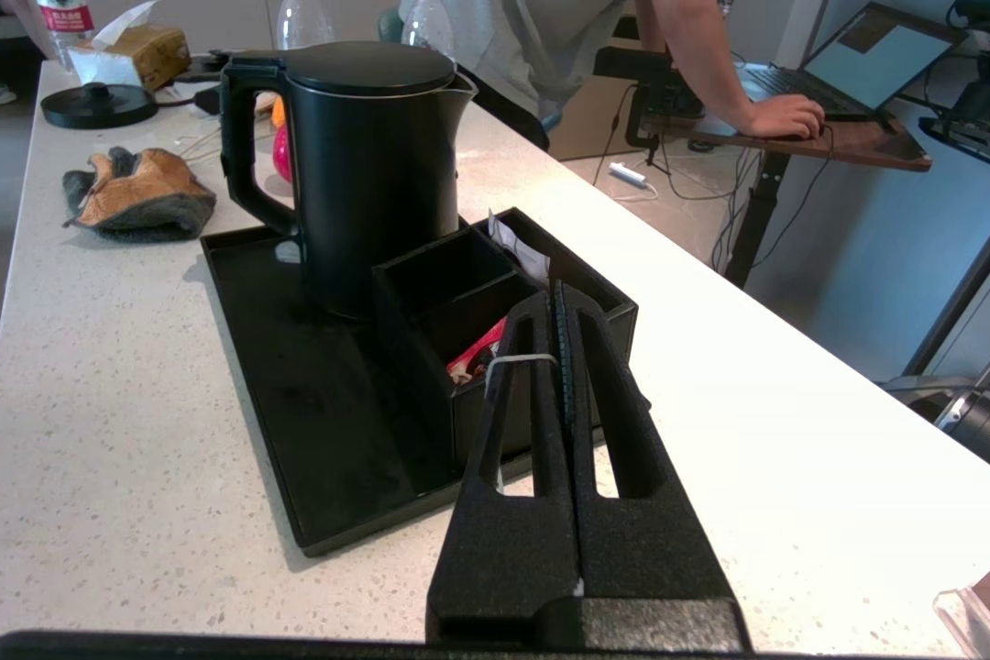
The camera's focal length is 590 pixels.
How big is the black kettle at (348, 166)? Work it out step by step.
Real size: about 21.0 cm
Endpoints: (348, 41), (348, 316)
Apparent size = 316 - 41 = 275 px
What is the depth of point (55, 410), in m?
0.400
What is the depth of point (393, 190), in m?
0.427
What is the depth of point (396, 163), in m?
0.415
